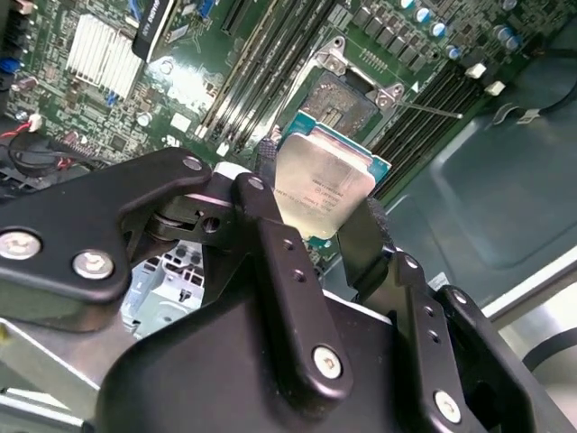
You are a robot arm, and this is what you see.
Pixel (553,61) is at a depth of 23.0cm.
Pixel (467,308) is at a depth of 10.9cm.
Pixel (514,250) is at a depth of 19.1cm.
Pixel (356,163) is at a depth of 14.3cm.
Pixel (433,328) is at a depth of 8.7cm.
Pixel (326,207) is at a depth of 15.2cm.
